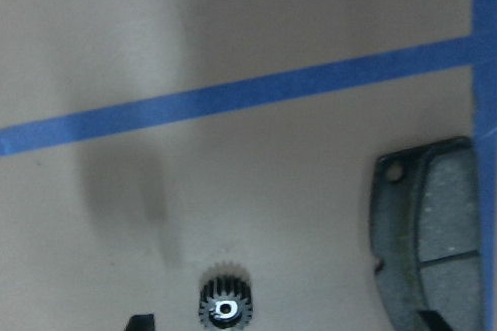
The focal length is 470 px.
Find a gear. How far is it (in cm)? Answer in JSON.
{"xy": [226, 296], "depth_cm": 18.4}
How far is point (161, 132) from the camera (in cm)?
16.8
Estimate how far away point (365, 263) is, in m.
0.191
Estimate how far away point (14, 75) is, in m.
0.158
